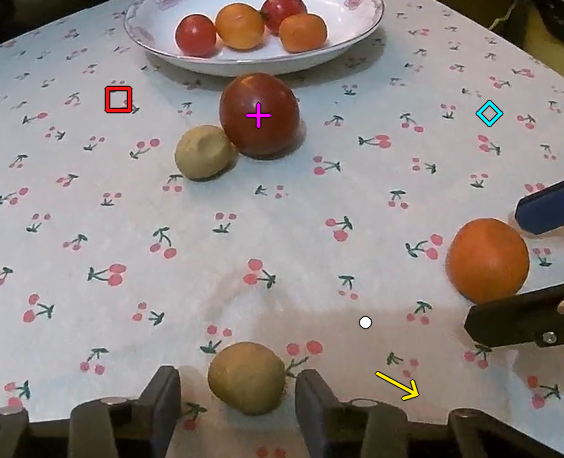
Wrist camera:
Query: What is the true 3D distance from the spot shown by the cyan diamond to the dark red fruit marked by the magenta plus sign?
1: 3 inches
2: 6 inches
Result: 2
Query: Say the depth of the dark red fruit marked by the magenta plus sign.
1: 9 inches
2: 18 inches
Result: 1
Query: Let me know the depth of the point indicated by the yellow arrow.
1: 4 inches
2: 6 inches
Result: 2
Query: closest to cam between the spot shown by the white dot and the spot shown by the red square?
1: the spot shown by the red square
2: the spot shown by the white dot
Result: 2
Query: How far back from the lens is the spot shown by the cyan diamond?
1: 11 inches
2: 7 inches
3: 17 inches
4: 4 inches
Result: 1
